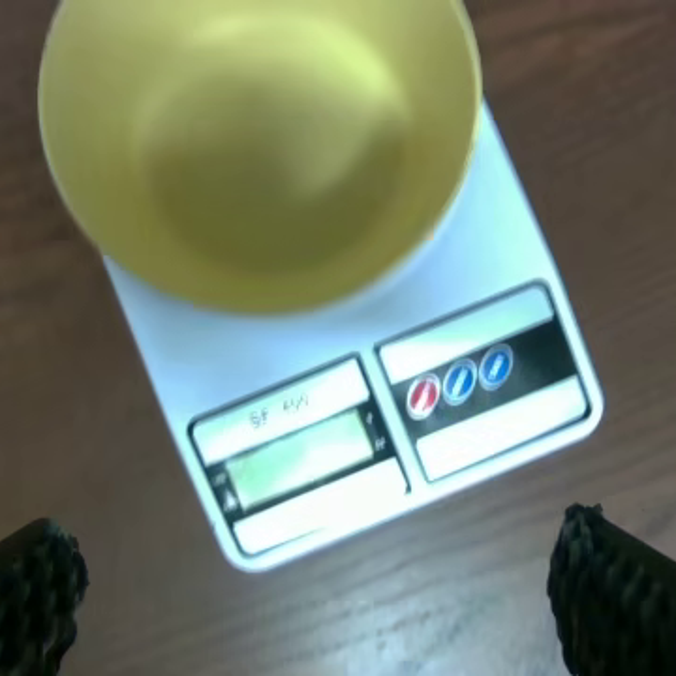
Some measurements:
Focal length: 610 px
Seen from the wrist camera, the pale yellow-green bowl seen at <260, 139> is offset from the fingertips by 20 mm left.
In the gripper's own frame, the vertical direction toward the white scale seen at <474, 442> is down.
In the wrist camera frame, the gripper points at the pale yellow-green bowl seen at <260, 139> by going up.
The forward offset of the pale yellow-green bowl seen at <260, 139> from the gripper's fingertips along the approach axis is 149 mm.
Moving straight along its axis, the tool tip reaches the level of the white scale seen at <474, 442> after 115 mm.
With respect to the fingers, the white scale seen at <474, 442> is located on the right.
